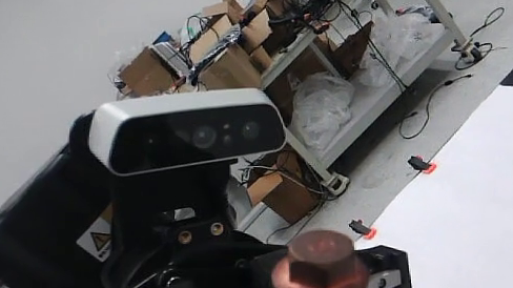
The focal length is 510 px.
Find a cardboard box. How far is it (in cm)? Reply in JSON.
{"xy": [286, 197], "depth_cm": 254.3}
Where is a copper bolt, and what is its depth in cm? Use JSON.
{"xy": [322, 272], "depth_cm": 10.9}
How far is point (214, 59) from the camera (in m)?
2.35
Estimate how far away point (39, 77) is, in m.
4.06
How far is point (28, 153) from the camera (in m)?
4.15
